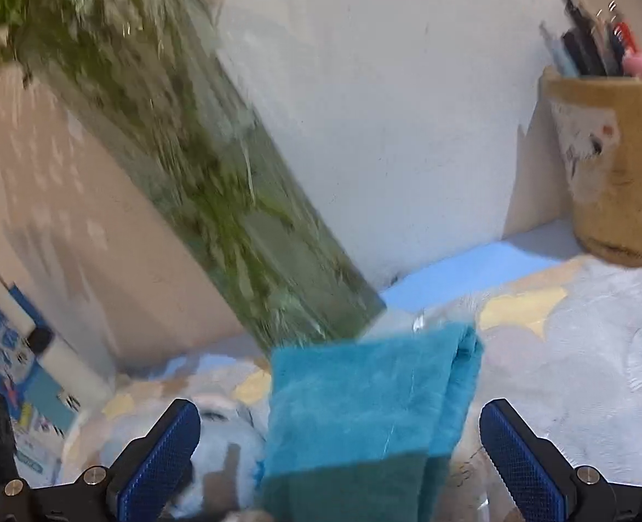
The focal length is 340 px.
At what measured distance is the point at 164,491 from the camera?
0.234ft

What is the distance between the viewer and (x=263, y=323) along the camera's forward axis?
0.23 metres

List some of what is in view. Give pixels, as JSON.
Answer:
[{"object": "plush", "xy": [223, 448]}, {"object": "pen holder", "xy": [617, 168]}, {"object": "teal pouch", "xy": [365, 422]}]

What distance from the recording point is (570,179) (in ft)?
0.58

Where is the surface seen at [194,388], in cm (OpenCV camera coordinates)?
(-11.8, 11.4, 28.1)

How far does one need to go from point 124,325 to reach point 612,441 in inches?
17.42

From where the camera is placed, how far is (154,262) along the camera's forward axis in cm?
29.5

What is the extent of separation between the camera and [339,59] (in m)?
0.19

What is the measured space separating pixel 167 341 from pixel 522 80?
1.372ft

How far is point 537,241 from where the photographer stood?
0.22 m

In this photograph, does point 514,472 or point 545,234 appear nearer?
point 514,472

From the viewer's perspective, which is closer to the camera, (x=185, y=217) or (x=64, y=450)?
(x=185, y=217)

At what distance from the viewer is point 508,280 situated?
20.4 centimetres

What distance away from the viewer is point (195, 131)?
6.43 inches

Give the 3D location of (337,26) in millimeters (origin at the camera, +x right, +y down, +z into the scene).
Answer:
(8, -154, 182)

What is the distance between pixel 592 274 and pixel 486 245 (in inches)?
3.86

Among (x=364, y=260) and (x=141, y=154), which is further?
(x=364, y=260)

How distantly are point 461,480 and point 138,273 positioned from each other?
1.053ft
